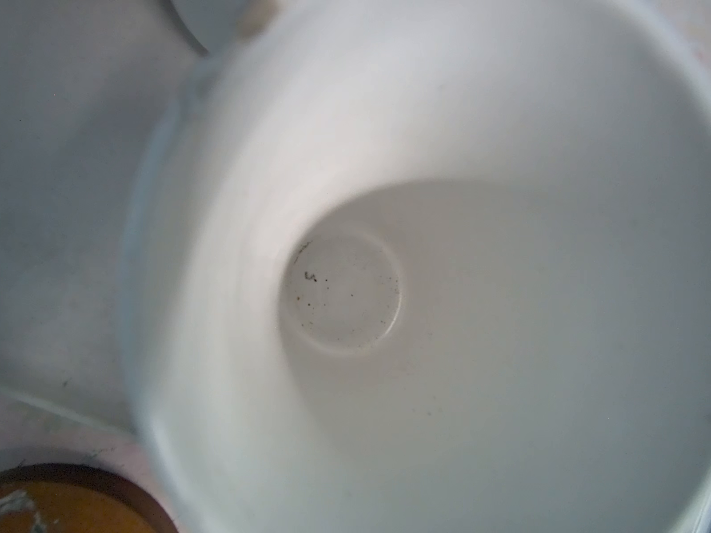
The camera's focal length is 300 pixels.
Find the real distance, not the image one, between the spot at [503, 49] and the spot at [57, 503]. [cm] Use a full sentence. -> The real-world distance between the spot at [503, 49] and the spot at [57, 503] is approximately 17.6 cm.
Estimate the camera's range to the spot at [503, 49]. [cm] Use a full sentence. -> The spot at [503, 49] sits 4.3 cm from the camera.
distance camera the spot at [33, 515]
[cm] Use a full sentence. -> The spot at [33, 515] appears at a camera distance of 9.5 cm.
What's the z-distance of the spot at [13, 315] from the camera in cm? Use a full sentence. -> The image puts the spot at [13, 315] at a depth of 10.3 cm.
Can you tell how far the spot at [57, 503] is from the camera in cm? Use a full sentence. -> From the lens, the spot at [57, 503] is about 9.7 cm away.
What distance separates the spot at [105, 485] from the camera in cm? Use a full sentence. -> From the viewpoint of this photo, the spot at [105, 485] is 10.5 cm away.
Could you estimate how far the spot at [56, 216] is from the camera in cm? Use a full sentence. -> Looking through the camera, the spot at [56, 216] is about 10.7 cm away.
What's the camera depth reading for the spot at [87, 266] in cm? Use a full sentence. -> The z-distance from the camera to the spot at [87, 266] is 11.0 cm.
